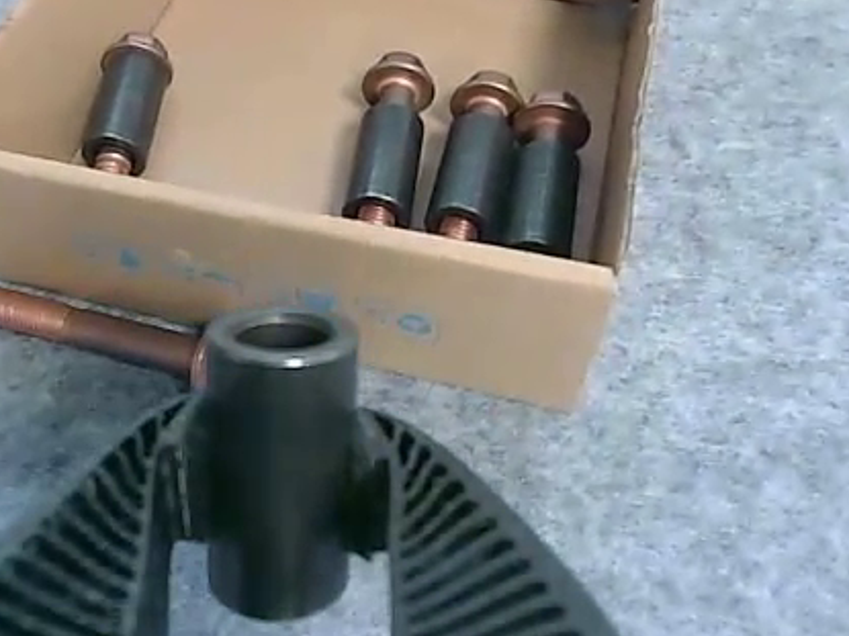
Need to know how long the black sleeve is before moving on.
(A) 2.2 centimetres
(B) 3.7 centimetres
(B)
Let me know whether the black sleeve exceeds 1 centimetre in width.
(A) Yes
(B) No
(A)
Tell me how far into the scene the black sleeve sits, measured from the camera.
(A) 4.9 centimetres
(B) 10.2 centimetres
(B)
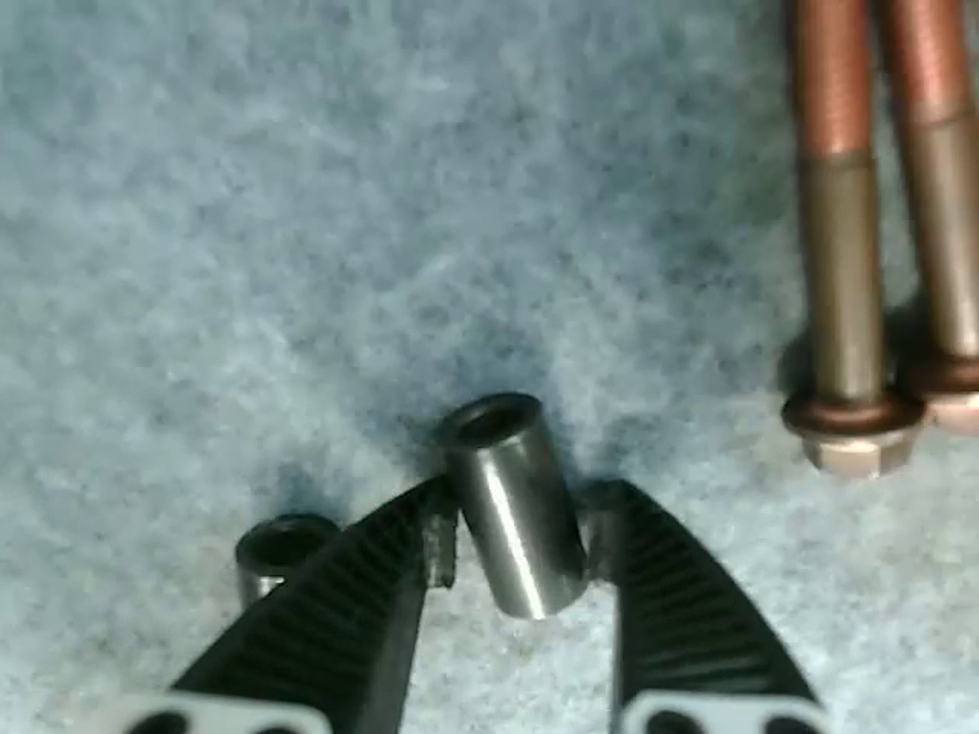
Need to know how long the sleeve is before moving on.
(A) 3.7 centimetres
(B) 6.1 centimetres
(A)
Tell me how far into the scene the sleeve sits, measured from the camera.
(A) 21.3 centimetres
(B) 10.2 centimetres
(B)
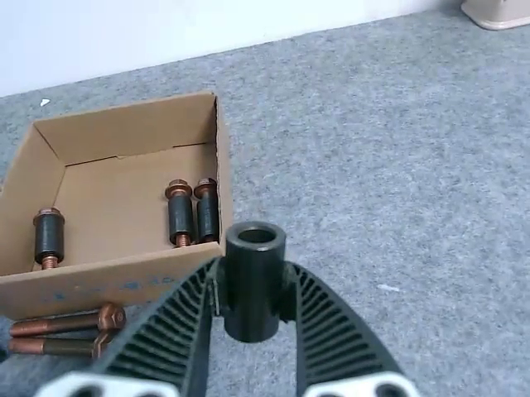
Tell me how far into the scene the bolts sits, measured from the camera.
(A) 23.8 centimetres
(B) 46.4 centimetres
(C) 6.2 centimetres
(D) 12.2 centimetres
(A)
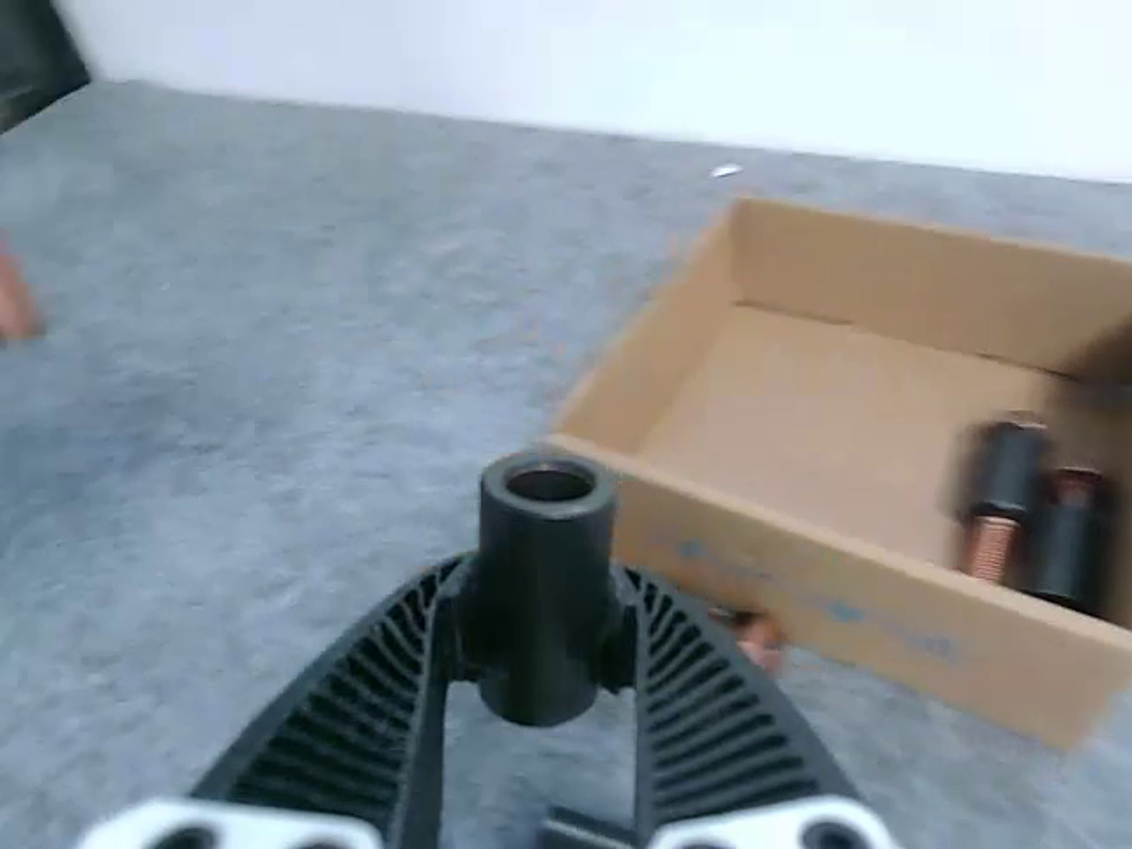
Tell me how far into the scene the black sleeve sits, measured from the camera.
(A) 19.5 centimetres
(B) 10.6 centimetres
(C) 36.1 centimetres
(B)
